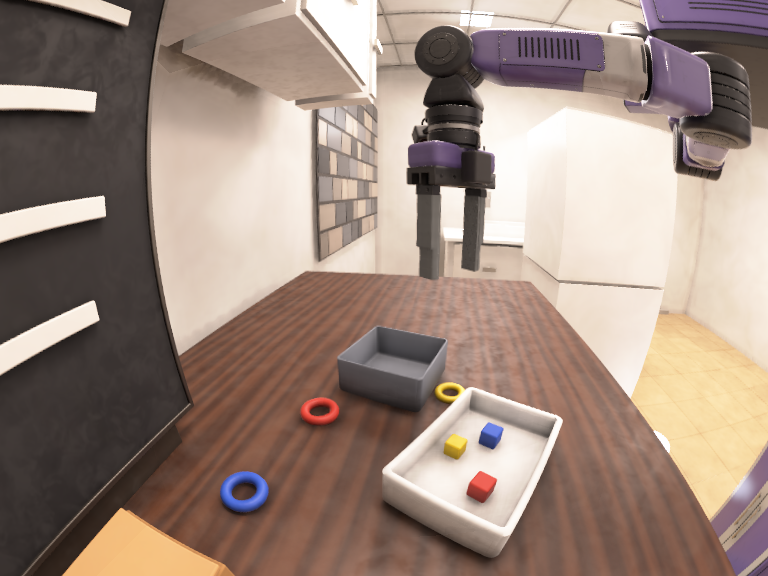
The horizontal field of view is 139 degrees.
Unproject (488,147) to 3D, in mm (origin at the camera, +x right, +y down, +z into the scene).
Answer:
(1108, -1490, 3020)

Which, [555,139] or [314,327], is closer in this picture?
[314,327]

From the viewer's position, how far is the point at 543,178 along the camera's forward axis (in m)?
1.61

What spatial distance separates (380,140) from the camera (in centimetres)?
318.9

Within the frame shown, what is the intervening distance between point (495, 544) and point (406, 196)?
3342 mm

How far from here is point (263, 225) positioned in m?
1.20

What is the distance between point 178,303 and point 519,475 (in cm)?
88.0

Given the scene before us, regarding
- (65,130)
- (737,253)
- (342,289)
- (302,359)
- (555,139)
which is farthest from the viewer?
(737,253)

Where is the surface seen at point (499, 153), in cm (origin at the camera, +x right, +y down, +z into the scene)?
(122.8, -143.0, 301.8)

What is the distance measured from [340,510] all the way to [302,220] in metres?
1.45

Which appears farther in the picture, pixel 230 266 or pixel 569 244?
pixel 569 244

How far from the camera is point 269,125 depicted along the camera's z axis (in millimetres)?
1139

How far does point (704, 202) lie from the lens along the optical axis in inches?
100.33

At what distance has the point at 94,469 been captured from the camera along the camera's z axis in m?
0.21

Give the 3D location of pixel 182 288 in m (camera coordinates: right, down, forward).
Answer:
(-0.568, 0.001, 0.771)

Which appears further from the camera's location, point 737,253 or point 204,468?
point 737,253

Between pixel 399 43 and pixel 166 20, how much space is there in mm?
2659

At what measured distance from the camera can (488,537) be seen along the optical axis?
0.23 meters

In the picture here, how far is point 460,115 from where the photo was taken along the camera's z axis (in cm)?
30.8

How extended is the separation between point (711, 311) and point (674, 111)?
14.723ft

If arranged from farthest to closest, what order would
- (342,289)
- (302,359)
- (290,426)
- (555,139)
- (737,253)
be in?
1. (737,253)
2. (555,139)
3. (342,289)
4. (302,359)
5. (290,426)

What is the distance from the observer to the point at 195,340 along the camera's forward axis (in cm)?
83.0

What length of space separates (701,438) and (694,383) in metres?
0.79
